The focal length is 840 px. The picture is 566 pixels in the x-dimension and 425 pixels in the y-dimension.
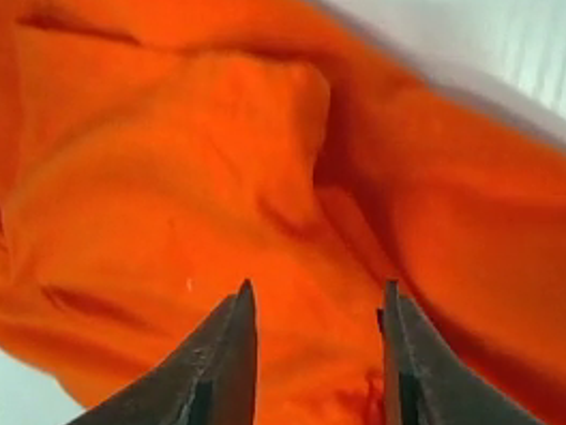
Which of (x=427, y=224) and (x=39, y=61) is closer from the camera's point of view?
(x=427, y=224)

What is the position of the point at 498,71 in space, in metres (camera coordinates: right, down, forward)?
(0.048, -0.032, 0.185)

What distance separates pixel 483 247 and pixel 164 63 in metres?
0.106

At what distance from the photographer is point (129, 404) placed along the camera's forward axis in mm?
97

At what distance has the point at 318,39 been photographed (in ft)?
0.674

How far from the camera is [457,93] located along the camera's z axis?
0.195 m

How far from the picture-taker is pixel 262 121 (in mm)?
189

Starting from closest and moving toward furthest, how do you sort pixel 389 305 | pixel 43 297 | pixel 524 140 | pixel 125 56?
pixel 389 305, pixel 524 140, pixel 125 56, pixel 43 297

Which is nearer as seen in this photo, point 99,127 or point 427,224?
point 427,224

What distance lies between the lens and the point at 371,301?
20.0 centimetres

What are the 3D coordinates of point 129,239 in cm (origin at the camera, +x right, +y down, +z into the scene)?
(-4.7, 0.8, 26.4)

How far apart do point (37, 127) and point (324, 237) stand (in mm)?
139

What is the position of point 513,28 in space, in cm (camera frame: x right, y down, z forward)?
(5.0, -4.0, 17.9)

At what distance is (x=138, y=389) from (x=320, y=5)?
13.7cm

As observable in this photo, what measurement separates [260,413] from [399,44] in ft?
0.425

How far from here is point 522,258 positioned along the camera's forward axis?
0.606ft

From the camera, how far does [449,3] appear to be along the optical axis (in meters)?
0.189

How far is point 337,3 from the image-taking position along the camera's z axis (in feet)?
0.692

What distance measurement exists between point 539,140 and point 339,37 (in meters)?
0.054

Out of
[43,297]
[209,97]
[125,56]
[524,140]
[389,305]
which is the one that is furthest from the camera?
[43,297]

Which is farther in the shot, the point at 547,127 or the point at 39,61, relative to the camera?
the point at 39,61

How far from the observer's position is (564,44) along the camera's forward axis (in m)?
0.173

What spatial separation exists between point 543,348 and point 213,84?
99 millimetres
